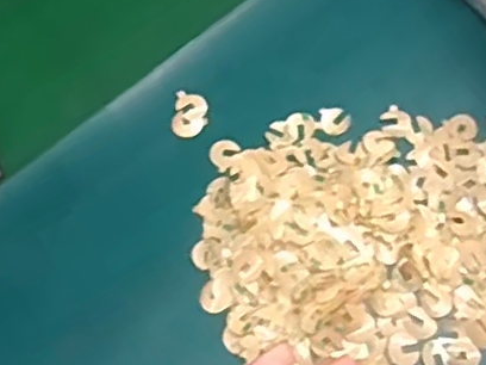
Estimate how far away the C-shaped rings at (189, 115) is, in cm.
45.5
